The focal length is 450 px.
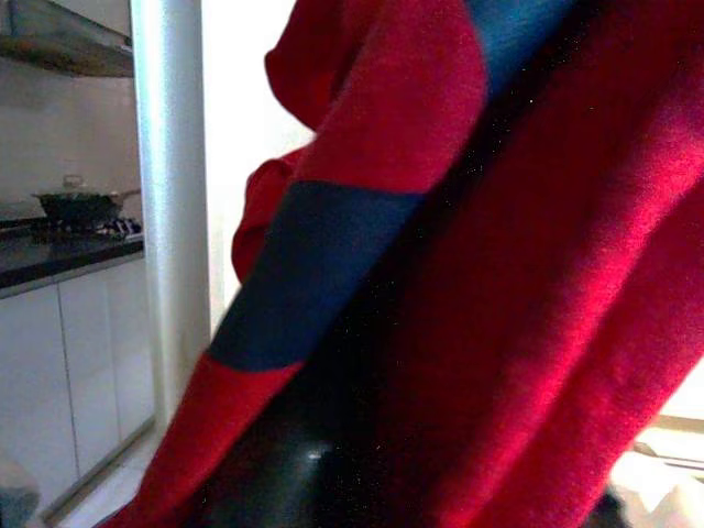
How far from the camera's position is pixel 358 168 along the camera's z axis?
0.168 feet

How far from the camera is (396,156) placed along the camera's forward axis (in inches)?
2.01

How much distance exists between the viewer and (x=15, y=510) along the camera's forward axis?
220mm

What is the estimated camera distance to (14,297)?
2.833ft

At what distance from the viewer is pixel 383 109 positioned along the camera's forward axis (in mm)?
51

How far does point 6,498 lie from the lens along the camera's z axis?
21.7 centimetres

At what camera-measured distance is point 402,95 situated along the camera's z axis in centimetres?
5.0

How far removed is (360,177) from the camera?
0.169 feet

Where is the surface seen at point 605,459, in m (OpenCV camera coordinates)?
(0.032, 0.024, 0.056)

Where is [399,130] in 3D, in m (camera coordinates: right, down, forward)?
(0.005, -0.016, 0.051)

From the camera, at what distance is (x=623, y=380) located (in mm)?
56
